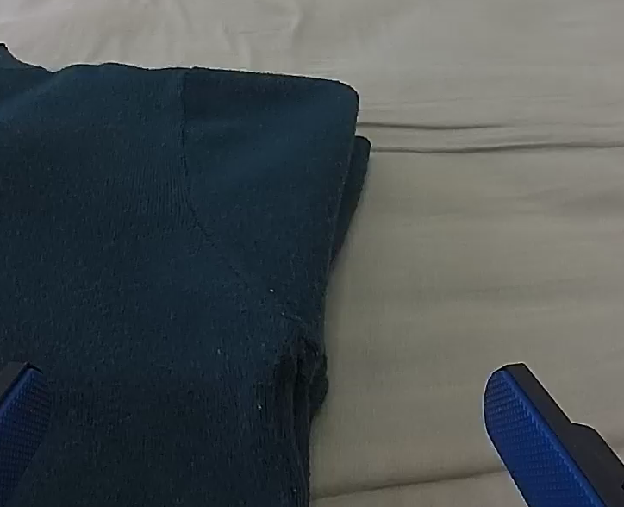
[request] For this image, is the camera closer to the spot at pixel (218, 488) or not, when compared with the spot at pixel (257, 37)?
[reply] Yes.
[request] What's the camera depth reading for the spot at pixel (271, 322)?
[reply] 0.167 m.
[request] Which object has the greater depth, the spot at pixel (581, 153) or the spot at pixel (15, 305)?
[reply] The spot at pixel (581, 153).
[request] what's the gap in depth from the spot at pixel (114, 337) to the spot at pixel (489, 262)
[reply] 0.036 m.
[request] I need the actual distance from the spot at pixel (15, 305) to the spot at pixel (489, 262), not the on-screen one.
[reply] 0.180 m.
